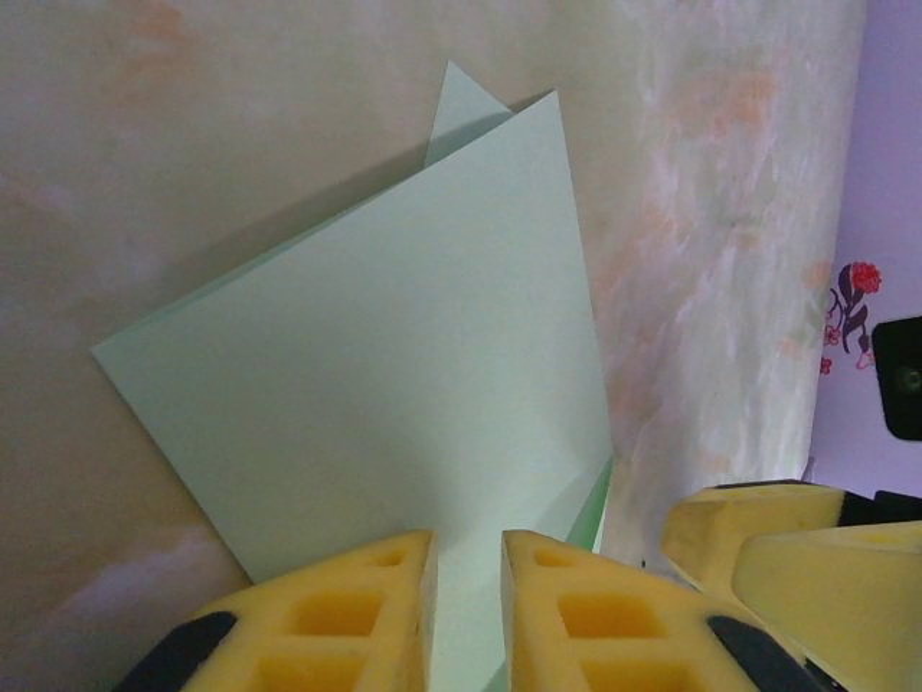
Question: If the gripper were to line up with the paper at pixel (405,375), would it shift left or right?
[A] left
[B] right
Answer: A

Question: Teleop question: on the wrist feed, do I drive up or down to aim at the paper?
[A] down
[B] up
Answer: B

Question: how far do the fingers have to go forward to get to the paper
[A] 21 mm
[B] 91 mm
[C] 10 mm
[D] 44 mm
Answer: C

